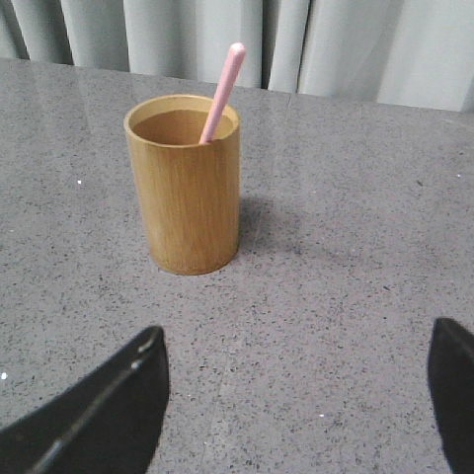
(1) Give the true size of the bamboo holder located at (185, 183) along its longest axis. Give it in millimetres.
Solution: 144 mm
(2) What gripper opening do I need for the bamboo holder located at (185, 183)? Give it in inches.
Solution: 3.0 in
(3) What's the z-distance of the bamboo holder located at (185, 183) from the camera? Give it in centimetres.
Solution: 34.7 cm
